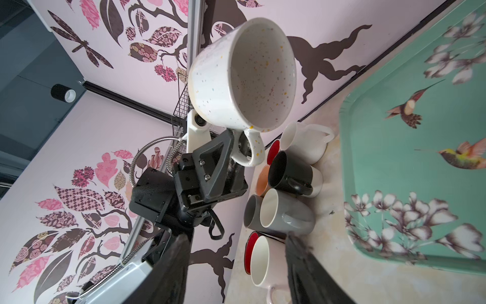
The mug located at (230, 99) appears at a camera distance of 5.3 inches.
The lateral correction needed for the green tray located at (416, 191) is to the right.
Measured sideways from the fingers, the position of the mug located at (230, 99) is 0.1 inches to the left.
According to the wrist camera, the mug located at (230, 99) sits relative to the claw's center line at 2.2 inches up.
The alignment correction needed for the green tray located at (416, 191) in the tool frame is 9.3 inches to the right and 2.5 inches down.
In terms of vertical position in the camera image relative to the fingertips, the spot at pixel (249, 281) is further down.
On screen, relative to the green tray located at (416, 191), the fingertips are lower.
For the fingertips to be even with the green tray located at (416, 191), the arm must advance 4.2 inches.
